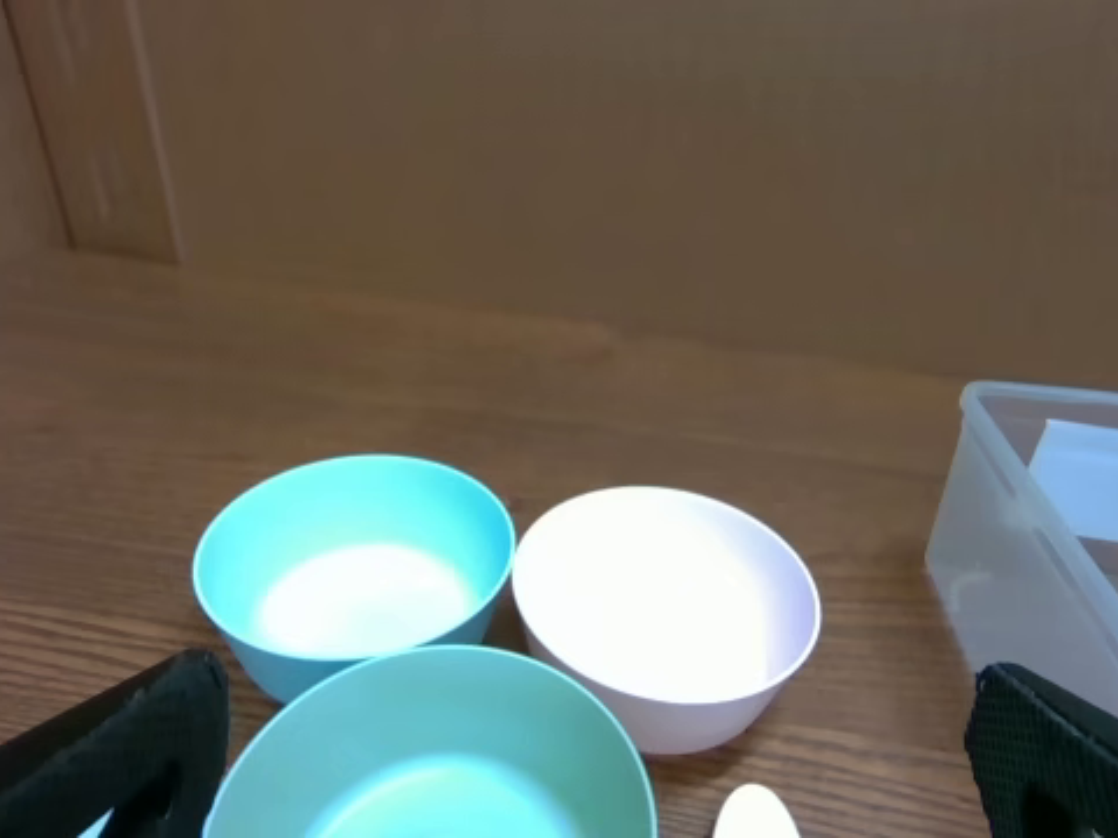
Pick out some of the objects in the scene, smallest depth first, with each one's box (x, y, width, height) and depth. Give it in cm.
- mint green bowl: [205, 645, 452, 193], 25.5 cm
- white bowl: [512, 487, 310, 267], 33.9 cm
- light blue bowl: [193, 454, 322, 249], 33.9 cm

